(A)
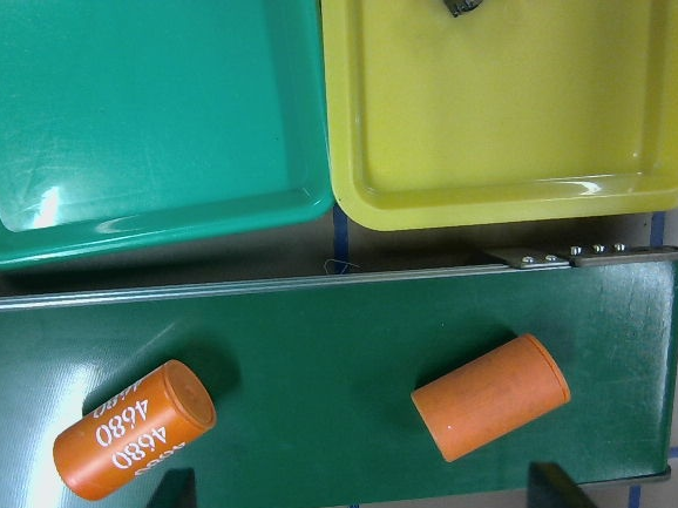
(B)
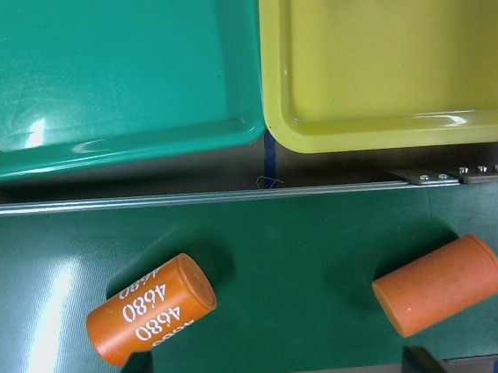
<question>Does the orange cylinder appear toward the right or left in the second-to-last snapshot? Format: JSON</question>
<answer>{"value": "left"}</answer>
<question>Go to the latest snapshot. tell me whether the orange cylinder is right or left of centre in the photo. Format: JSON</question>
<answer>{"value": "left"}</answer>
